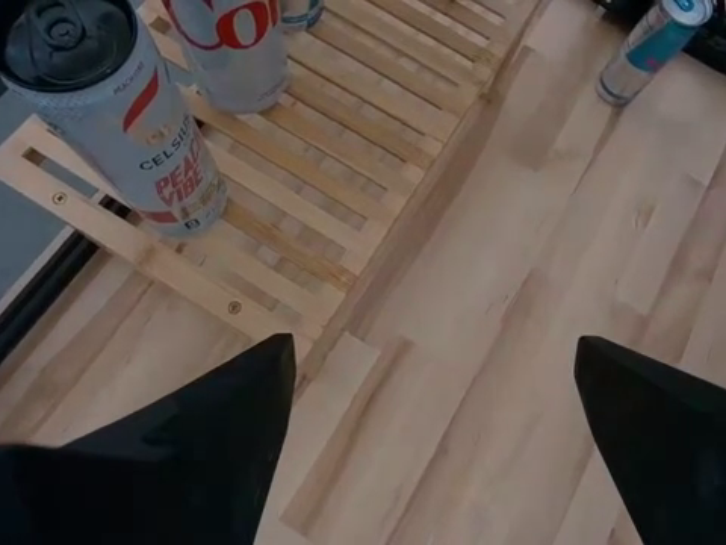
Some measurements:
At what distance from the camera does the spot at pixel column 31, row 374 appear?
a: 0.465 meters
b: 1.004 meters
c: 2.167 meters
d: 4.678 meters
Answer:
a: 0.465 meters
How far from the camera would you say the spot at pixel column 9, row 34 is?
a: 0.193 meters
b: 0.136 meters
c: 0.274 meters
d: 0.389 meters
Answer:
a: 0.193 meters
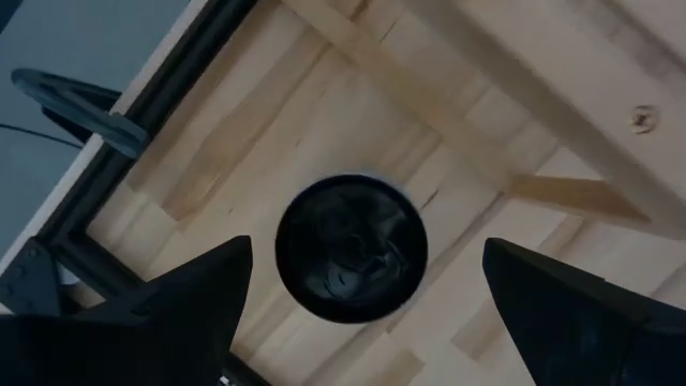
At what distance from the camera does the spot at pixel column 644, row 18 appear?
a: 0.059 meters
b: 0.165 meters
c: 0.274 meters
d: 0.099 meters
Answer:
d: 0.099 meters
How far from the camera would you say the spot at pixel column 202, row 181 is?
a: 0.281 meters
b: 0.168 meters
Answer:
a: 0.281 meters
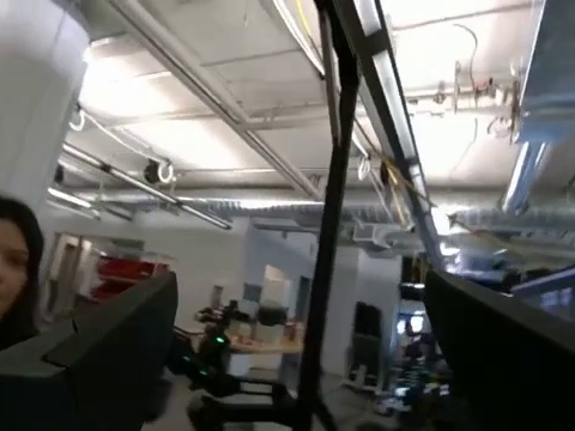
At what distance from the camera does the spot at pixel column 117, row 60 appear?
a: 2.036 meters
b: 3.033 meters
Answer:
b: 3.033 meters
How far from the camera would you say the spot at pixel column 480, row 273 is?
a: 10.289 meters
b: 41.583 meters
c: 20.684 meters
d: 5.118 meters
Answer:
d: 5.118 meters
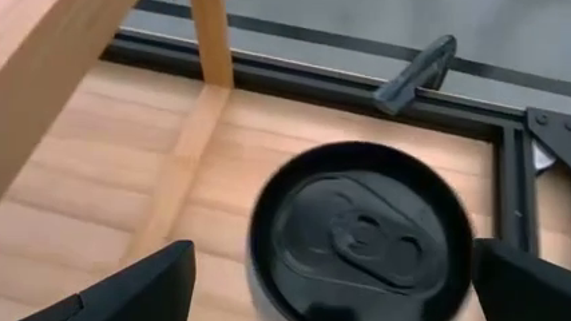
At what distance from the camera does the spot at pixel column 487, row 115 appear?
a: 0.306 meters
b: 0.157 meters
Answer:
a: 0.306 meters
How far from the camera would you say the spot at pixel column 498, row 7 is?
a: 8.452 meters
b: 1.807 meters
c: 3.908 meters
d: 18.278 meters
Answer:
b: 1.807 meters
